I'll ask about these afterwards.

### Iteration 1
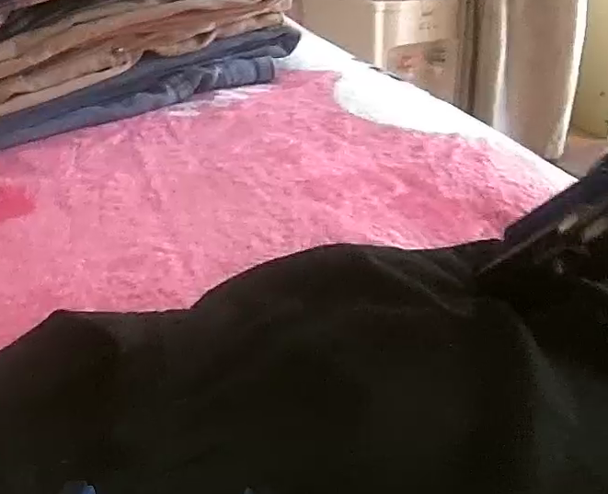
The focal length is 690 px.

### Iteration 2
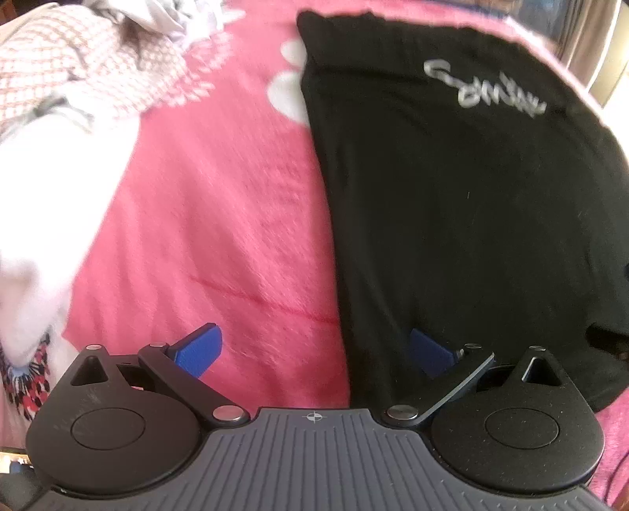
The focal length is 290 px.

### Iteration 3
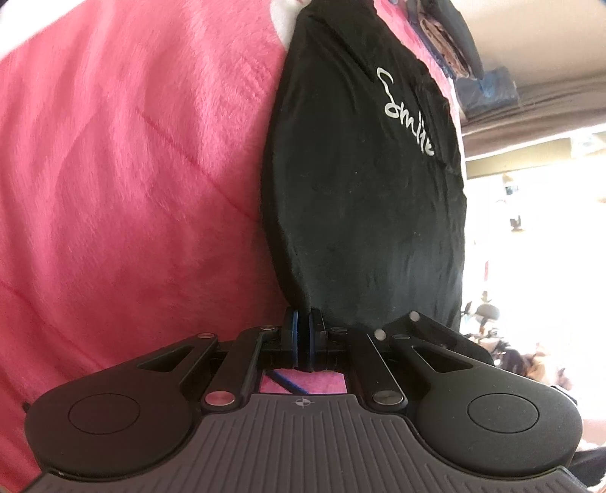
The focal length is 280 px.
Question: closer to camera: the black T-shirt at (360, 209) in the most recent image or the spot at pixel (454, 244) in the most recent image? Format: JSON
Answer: {"estimate": "black T-shirt at (360, 209) in the most recent image"}

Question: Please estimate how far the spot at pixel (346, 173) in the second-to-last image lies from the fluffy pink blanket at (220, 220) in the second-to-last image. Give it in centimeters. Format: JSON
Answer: {"estimate_cm": 9.6}

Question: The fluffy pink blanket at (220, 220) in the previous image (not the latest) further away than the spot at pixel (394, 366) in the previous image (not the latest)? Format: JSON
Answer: {"estimate": true}

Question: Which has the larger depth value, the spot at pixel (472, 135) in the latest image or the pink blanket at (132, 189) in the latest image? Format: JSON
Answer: {"estimate": "spot at pixel (472, 135) in the latest image"}

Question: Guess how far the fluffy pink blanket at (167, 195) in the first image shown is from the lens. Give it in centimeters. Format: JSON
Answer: {"estimate_cm": 28.3}

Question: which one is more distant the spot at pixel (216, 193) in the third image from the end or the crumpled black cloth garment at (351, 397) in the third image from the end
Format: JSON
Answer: {"estimate": "spot at pixel (216, 193) in the third image from the end"}

